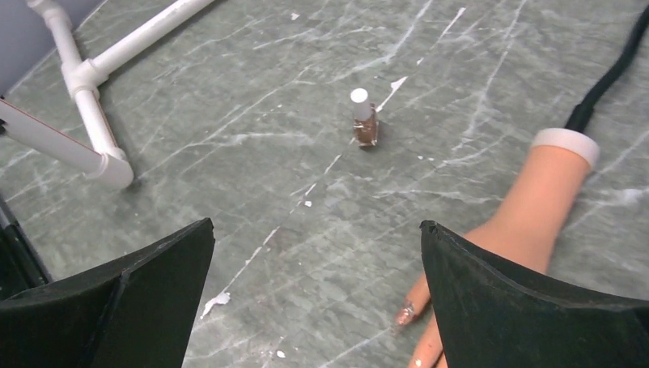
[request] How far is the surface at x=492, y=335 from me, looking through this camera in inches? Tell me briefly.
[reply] It's about 3.2 inches away.
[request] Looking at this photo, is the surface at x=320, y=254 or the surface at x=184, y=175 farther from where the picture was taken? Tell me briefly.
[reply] The surface at x=184, y=175 sits farther back.
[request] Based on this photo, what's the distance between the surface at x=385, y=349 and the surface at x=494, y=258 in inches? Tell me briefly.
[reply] approx 9.1 inches
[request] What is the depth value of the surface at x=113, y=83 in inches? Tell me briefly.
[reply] Around 19.6 inches.
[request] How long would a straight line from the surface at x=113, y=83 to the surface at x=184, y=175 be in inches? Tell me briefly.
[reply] Looks like 8.3 inches.
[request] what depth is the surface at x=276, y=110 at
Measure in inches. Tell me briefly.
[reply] Around 16.2 inches.
